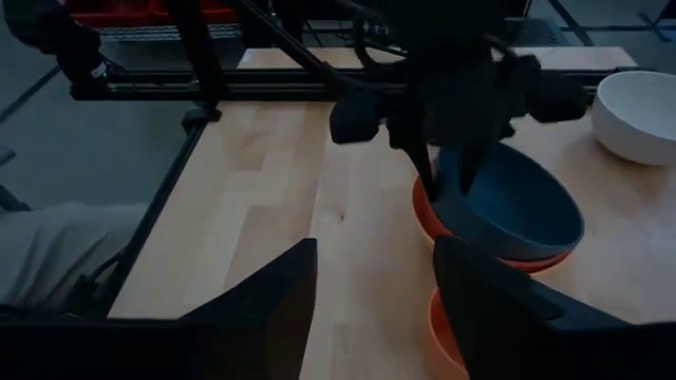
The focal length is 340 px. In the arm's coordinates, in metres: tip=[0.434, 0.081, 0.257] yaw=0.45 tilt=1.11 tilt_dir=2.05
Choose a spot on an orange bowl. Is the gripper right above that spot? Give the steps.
Orange bowl: pixel (426, 220)
Spot straight below the gripper: below the image
Offset right in the image: about 0.062 m
Offset up in the image: about 0.143 m
Image right, in the arm's axes = (cos(yaw), sin(yaw)) = (cos(0.45), sin(0.45)) = (0.900, 0.435)
Image up, in the arm's axes = (-sin(yaw), cos(yaw)) = (-0.435, 0.900)
Move = offset right * image right + offset up * image up = 0.062 * (0.900, 0.435) + 0.143 * (-0.435, 0.900) = (-0.006, 0.156) m
New position = tip + move = (0.434, 0.081) + (-0.006, 0.156) = (0.428, 0.237) m
Length of the move = sqrt((-0.006)^2 + 0.156^2) = 0.156 m
Lined up (within 0.02 m)? 0.156 >= 0.02, so no
